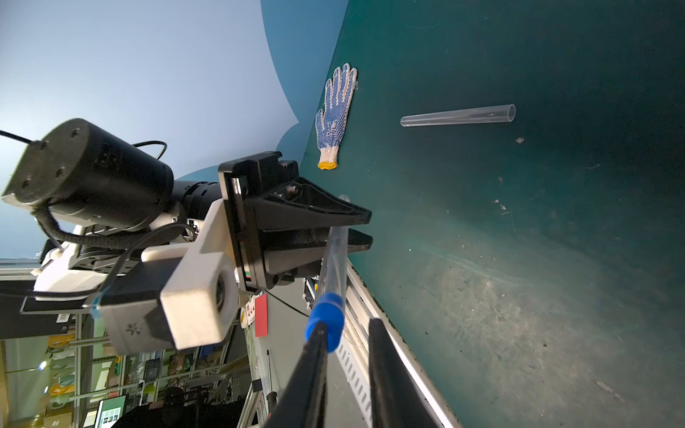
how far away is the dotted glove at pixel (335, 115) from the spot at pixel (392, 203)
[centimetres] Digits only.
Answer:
25.0
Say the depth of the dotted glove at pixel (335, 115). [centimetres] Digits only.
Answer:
51.3
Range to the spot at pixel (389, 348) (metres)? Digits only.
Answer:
0.075
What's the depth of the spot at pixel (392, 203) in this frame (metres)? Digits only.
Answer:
0.357
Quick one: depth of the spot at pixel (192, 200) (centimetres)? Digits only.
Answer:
21.0
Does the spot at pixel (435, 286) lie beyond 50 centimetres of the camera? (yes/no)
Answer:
no
